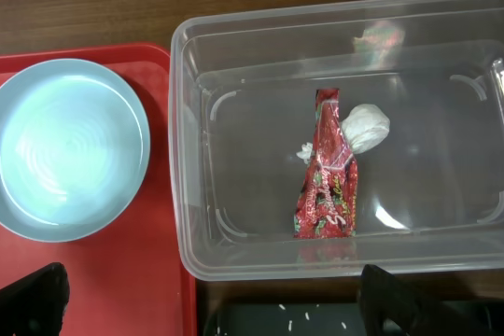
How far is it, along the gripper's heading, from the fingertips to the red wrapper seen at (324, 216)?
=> about 15.7 centimeters
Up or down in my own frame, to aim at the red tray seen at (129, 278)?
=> down
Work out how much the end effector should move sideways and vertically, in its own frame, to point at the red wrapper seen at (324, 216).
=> right: 9.9 centimeters, then down: 8.2 centimeters
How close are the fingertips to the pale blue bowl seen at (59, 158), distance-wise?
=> about 27.5 centimeters
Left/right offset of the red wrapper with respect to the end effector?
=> right: 9.9 centimeters
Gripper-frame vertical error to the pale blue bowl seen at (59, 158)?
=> down: 5.1 centimeters
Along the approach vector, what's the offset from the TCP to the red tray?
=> about 15.0 centimeters
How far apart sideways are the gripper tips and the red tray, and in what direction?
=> left: 8.2 centimeters
